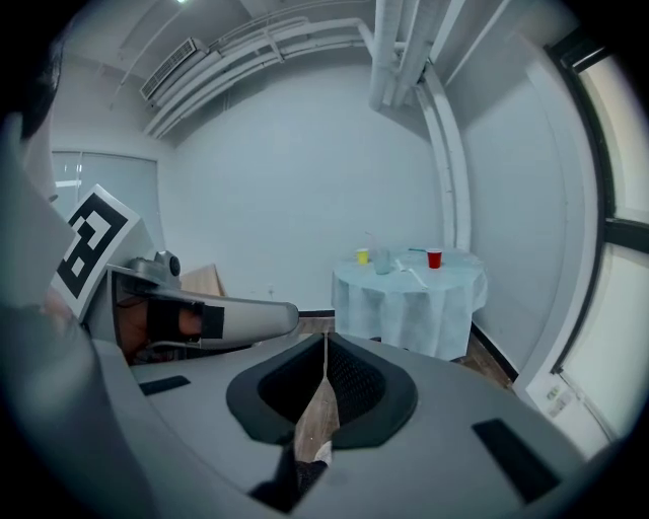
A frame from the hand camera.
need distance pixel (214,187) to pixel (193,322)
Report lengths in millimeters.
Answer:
About 2060mm, straight-line.
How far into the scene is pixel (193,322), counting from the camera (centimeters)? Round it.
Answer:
Roughly 7cm.
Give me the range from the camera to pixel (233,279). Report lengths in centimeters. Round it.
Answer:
Roughly 171cm from the viewpoint.
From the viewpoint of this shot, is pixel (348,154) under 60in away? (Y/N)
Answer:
Y
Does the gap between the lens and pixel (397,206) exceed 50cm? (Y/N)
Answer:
Y
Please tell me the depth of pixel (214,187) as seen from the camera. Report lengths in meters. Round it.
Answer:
It's about 1.47m away.
